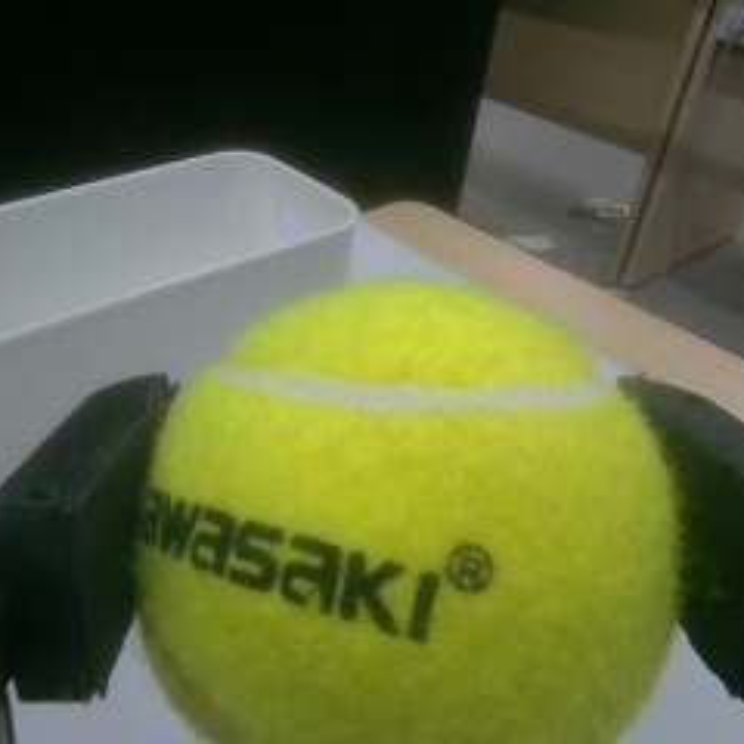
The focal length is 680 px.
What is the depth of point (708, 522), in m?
0.078
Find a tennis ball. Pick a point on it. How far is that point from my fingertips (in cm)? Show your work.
Where the fingertips would meet: at (384, 411), depth ~ 11.2 cm
Tennis ball: at (407, 550), depth ~ 6.4 cm
Ahead = object depth - fingertip depth = 6.4 - 11.2 = -4.8 cm
Right of the fingertips ~ -0.2 cm
Down from the fingertips ~ 1.0 cm
Distance = sqrt(ahead**2 + right**2 + down**2) = sqrt((-4.8)**2 + (-0.2)**2 + 1.0**2) = 4.9 cm
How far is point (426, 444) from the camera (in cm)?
6.6
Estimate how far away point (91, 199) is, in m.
0.297
